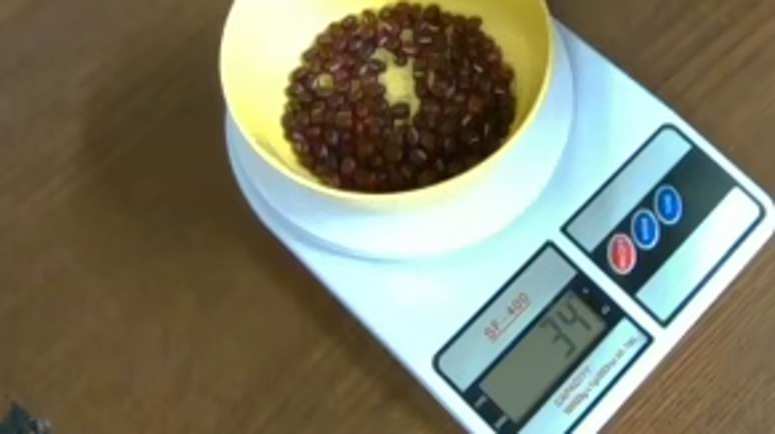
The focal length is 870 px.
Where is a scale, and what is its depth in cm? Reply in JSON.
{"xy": [528, 320], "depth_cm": 33.3}
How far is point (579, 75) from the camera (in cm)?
37.2
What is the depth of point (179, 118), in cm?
39.6
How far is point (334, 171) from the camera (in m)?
0.34
